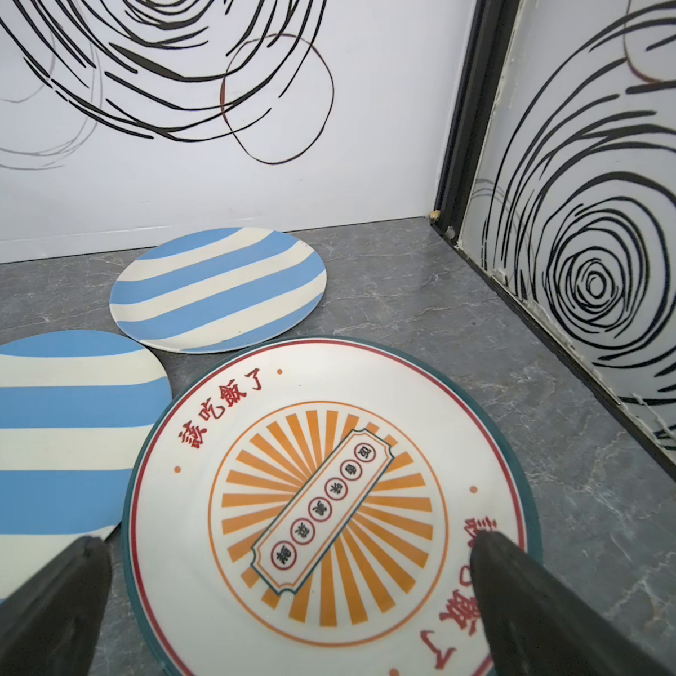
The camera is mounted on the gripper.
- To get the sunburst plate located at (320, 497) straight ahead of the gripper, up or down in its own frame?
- Down.
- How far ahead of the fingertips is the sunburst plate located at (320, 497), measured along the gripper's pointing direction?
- 0.09 m.
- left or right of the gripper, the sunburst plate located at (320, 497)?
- Right.
